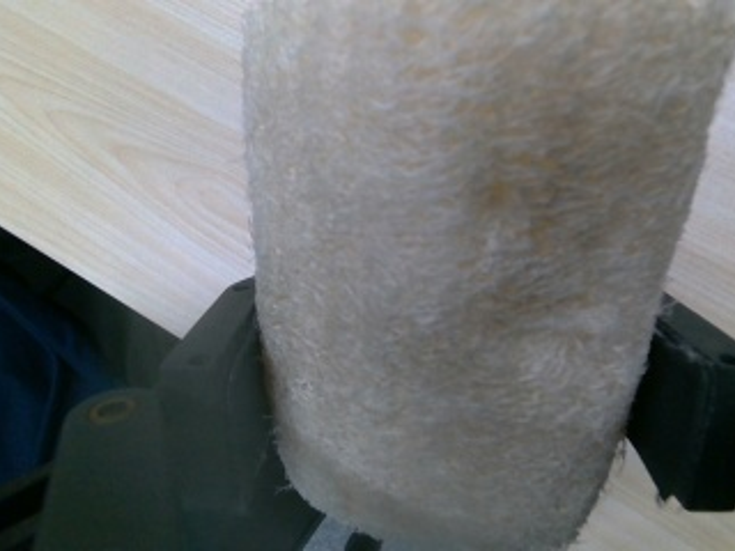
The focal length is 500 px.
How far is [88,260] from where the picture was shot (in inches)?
10.51

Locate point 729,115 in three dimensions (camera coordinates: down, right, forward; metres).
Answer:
(-0.058, 0.132, 0.174)

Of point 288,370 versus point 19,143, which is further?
point 19,143

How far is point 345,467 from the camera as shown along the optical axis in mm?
73

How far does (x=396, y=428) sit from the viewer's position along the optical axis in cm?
6.6

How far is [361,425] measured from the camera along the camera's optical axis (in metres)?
0.07

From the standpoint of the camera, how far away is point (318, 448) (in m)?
0.07

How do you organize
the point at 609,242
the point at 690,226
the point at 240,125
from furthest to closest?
the point at 240,125 → the point at 690,226 → the point at 609,242

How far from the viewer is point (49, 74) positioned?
25.2 cm

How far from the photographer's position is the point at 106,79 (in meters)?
0.24

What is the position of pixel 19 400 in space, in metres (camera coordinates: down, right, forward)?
(0.079, -0.219, 0.324)

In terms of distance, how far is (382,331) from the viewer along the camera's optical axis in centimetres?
6.1

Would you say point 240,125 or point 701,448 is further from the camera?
point 240,125

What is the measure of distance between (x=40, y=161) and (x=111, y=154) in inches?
1.75

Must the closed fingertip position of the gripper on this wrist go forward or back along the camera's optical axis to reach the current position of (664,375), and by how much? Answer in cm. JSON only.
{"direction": "back", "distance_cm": 3.8}

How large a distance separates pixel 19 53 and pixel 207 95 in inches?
4.20

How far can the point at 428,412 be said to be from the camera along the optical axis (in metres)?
0.06

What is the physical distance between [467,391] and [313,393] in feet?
0.07

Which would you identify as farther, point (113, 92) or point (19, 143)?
point (19, 143)

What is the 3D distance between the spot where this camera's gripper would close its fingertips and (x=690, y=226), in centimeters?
13.3

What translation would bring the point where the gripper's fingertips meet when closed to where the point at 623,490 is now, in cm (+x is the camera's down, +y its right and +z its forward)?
(8.7, 9.7, 9.8)

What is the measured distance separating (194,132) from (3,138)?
114 mm

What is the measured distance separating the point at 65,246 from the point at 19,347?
0.11 meters

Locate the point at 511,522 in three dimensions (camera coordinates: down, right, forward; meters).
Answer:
(0.036, 0.021, 0.071)

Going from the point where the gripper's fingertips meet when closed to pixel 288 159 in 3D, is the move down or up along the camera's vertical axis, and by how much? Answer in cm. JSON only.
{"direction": "up", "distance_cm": 2.0}

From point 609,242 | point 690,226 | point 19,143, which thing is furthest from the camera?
point 19,143

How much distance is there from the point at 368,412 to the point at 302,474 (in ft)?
0.07
